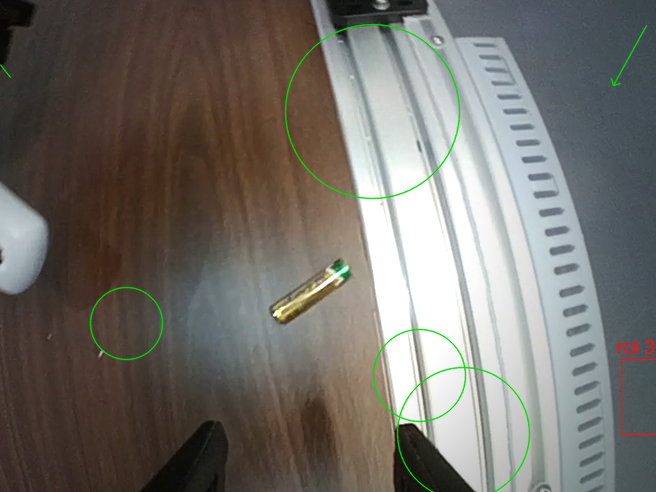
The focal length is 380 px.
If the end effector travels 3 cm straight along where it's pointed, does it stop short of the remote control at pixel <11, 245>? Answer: yes
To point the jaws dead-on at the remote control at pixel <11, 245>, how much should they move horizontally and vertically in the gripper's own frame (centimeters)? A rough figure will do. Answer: 13 cm to the left, 3 cm up
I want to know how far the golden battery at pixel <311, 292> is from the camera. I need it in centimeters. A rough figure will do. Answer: 19 cm
